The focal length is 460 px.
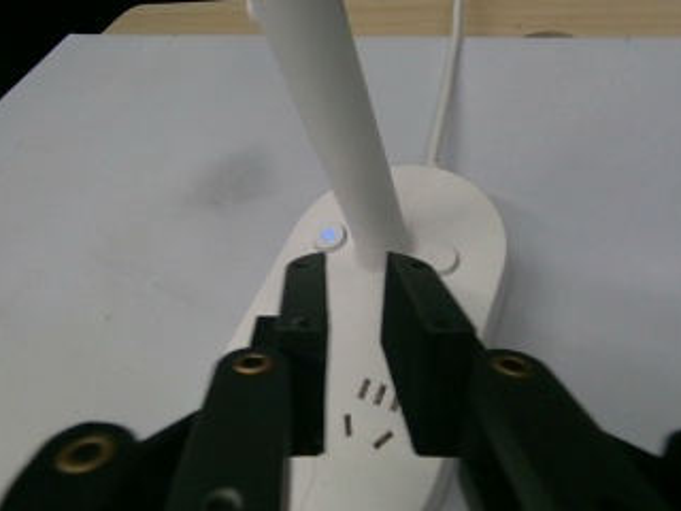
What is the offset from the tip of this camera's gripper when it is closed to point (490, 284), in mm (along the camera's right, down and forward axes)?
(56, 4, 68)

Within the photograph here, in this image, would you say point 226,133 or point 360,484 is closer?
point 360,484

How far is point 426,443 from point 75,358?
247mm

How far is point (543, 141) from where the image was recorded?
248 mm

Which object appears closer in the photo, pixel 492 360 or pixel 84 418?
pixel 492 360

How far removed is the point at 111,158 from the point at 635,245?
0.36m

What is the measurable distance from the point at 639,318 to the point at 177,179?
280 mm

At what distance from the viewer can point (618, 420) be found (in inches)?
6.64

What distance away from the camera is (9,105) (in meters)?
0.50

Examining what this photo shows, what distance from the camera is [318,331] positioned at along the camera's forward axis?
0.08 m

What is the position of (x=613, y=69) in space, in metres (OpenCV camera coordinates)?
(0.147, -0.101, 0.259)

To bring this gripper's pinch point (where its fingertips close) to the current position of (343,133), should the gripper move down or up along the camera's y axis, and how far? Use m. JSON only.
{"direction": "up", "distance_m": 0.042}

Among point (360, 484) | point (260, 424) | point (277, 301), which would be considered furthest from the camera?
point (277, 301)

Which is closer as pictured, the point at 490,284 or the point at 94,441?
the point at 94,441

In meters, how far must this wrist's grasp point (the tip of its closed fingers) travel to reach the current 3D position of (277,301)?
0.10

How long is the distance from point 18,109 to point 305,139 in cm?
38.7

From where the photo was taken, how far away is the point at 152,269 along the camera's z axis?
28.0cm

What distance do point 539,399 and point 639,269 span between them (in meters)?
0.17

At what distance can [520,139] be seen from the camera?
25.3 centimetres

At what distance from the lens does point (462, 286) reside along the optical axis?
0.600 feet

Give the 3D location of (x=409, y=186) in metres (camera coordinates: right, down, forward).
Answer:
(0.032, -0.032, 0.218)

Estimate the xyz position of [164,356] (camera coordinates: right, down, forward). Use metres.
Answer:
(-0.094, 0.054, 0.241)

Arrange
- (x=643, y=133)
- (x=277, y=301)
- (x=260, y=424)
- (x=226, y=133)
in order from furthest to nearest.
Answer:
(x=226, y=133)
(x=643, y=133)
(x=277, y=301)
(x=260, y=424)

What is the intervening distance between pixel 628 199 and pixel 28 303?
35.4 centimetres

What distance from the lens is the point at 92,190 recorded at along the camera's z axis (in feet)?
1.14

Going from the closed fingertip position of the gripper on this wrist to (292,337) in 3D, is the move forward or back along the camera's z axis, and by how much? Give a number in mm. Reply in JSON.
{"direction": "back", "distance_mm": 37}

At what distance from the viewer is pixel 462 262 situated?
189mm
